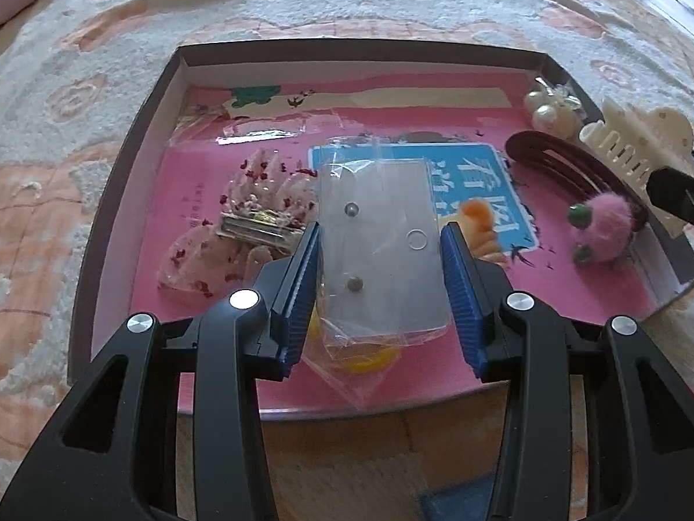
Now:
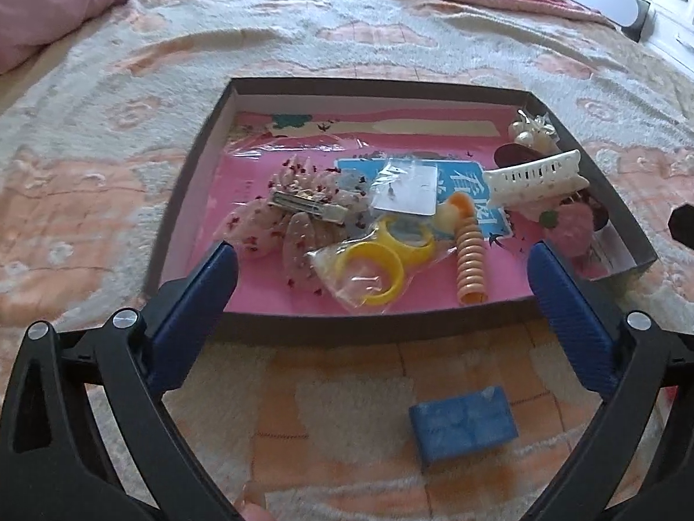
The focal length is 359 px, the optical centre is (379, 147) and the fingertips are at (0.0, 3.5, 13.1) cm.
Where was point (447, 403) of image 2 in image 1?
[467, 486]
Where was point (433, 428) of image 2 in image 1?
out of view
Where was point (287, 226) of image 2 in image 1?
[244, 266]
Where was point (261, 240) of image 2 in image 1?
[214, 285]
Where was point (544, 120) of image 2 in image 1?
[567, 90]
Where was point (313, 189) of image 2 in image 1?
[278, 206]
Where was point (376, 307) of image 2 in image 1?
[369, 375]
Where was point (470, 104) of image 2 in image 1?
[474, 67]
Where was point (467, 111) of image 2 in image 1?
[471, 76]
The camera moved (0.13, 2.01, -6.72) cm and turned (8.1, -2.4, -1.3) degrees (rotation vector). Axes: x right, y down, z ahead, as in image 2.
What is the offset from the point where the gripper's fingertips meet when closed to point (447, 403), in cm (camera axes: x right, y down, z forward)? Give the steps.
In image 1: (467, 486)
Lens distortion: too large to triangulate
Depth: about 12.2 cm
Right of the camera: about 2.9 cm
Down from the camera: about 10.9 cm
From the fingertips = (right, down, depth) - fingertips = (2.9, 10.9, 12.2) - (0.0, 3.5, 13.1) = (2.9, 7.4, -0.9) cm
Between the fingers? no
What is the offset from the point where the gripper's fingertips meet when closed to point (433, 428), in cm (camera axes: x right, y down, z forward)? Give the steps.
In image 1: out of view, so can't triangulate
Depth: about 11.3 cm
Right of the camera: about 2.2 cm
Down from the camera: about 11.6 cm
From the fingertips = (right, down, depth) - fingertips = (2.2, 11.6, 11.3) - (0.0, 3.5, 13.1) = (2.2, 8.1, -1.8) cm
Between the fingers? no
